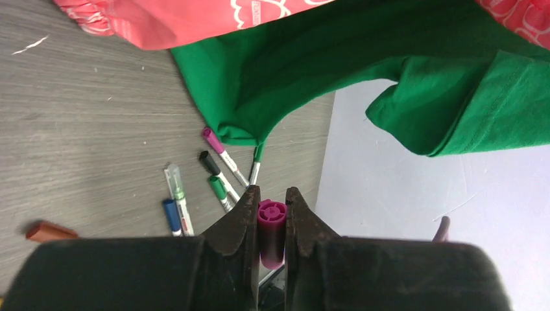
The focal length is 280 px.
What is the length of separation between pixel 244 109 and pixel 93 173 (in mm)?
190

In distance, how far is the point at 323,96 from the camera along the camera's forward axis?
2.230 feet

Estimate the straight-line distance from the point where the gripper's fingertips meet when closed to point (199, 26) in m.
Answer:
0.098

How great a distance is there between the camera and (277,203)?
11.7 cm

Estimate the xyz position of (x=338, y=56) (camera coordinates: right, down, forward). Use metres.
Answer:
(0.072, -0.114, 0.316)

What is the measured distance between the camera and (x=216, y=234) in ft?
0.269

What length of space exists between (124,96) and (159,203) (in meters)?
0.120

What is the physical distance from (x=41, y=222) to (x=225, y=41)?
0.246 m

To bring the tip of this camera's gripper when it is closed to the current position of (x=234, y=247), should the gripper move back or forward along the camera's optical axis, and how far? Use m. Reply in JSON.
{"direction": "back", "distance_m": 0.081}

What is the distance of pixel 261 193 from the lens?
0.508m

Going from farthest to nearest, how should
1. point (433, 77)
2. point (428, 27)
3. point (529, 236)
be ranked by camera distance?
1. point (529, 236)
2. point (428, 27)
3. point (433, 77)

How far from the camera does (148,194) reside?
28.9 centimetres

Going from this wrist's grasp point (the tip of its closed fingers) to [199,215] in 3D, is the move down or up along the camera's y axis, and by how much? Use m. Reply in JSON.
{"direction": "down", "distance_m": 0.059}

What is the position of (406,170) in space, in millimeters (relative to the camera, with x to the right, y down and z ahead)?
(340, 33, 719)

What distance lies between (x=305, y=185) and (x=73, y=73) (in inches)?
22.36

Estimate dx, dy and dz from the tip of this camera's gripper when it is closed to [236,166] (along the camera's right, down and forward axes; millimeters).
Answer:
(-55, -5, 270)

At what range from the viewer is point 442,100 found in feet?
0.694

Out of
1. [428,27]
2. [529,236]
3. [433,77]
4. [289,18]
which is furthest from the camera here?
[529,236]

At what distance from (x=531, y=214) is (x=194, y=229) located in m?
0.714

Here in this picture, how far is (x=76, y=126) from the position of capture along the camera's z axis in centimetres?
21.6

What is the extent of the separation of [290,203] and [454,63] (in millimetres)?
181

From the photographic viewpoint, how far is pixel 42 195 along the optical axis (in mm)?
205

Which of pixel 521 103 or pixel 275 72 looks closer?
pixel 521 103

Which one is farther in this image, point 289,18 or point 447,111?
point 289,18

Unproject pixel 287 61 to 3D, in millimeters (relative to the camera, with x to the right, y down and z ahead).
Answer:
(17, -128, 375)

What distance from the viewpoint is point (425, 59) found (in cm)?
21.3

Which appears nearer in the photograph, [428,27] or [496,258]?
[428,27]
